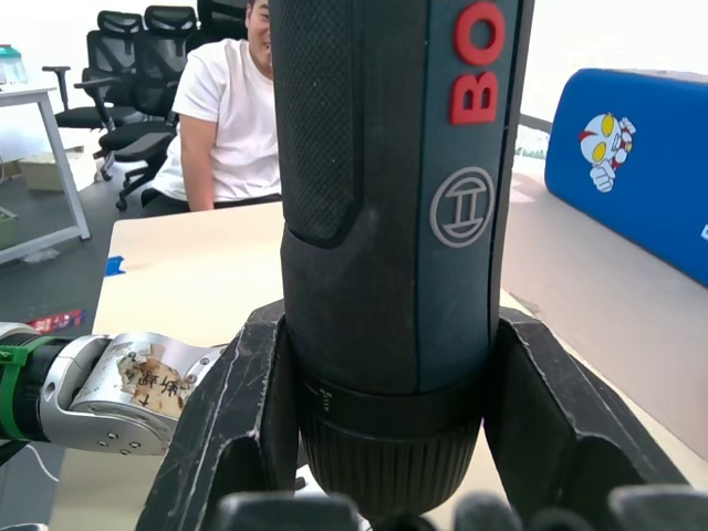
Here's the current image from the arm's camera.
Query: If I drew a straight line from the person at (233, 111) to point (190, 153), how long would it be, in metres?
Result: 0.15
Query: If I drew a straight line from point (405, 310) to point (185, 123), how long would it be, in metres?
Result: 1.17
Query: If I drew a straight line from point (518, 85) to point (382, 508), how long would it be, in metres?
Result: 0.08
Query: If I drew a straight line from point (336, 227) to point (568, 325), how long would it be, in metres?
Result: 0.39
